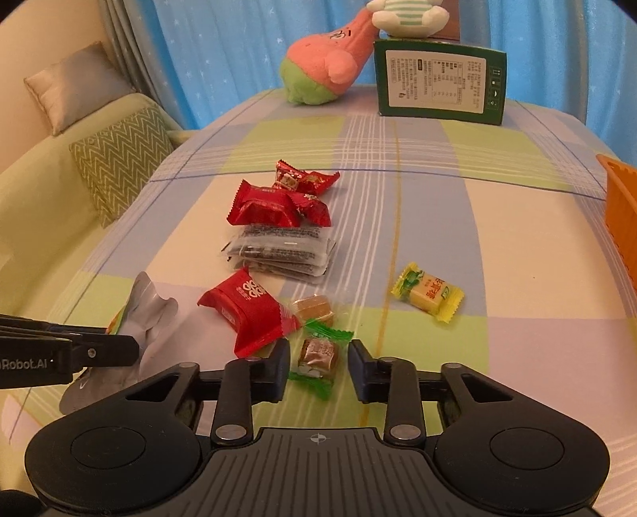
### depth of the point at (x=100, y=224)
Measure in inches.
I'd estimate 39.0 inches.

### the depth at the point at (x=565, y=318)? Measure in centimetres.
I'd estimate 16.4 centimetres.

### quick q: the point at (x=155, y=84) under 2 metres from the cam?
Yes.

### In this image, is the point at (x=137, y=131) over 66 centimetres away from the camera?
Yes.

